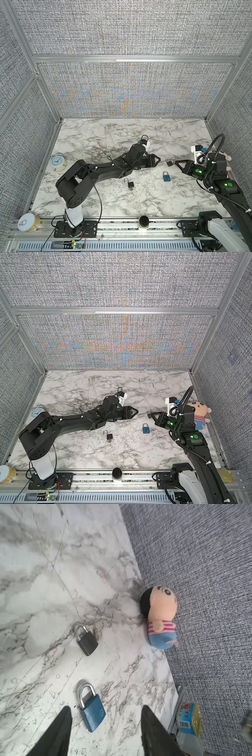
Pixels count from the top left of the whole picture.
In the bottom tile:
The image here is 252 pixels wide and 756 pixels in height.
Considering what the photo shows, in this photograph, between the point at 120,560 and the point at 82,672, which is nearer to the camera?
the point at 82,672

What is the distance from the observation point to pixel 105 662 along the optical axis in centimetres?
26.9

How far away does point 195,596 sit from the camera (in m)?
0.512

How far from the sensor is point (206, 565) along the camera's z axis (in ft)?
1.579

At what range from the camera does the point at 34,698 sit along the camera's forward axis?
15.5 cm

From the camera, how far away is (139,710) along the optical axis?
32.5 centimetres

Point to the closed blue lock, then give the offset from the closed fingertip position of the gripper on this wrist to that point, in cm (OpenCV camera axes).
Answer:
[92, 711], offset (-3.6, 6.2, 11.3)

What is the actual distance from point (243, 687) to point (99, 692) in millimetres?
498

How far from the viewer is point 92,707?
20.7cm

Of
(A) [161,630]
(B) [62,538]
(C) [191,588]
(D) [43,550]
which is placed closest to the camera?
(D) [43,550]

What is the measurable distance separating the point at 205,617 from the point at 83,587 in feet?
1.387

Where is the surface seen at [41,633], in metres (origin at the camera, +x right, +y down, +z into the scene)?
(-0.117, 0.004, 0.179)

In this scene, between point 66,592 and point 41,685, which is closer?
point 41,685

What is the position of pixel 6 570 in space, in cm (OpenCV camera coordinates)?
(-15.2, -7.1, 16.0)

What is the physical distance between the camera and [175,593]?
21.21 inches

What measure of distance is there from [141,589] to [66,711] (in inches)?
17.64

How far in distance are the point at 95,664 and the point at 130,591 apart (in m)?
0.247

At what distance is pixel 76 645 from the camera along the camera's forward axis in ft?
0.731
